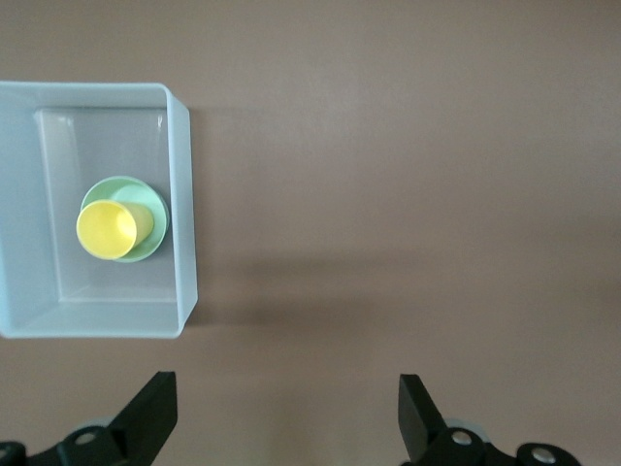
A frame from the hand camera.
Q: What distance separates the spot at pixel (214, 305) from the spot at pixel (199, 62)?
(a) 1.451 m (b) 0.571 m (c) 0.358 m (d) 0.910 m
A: c
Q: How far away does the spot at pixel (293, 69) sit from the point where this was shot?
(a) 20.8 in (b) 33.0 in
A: a
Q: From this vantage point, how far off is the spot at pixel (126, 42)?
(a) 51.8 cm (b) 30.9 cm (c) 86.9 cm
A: a
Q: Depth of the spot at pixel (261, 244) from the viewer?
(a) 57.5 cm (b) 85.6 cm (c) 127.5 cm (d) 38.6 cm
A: a
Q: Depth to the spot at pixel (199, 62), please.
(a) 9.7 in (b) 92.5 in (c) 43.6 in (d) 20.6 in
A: d
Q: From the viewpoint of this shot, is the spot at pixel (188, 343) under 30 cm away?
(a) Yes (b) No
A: b
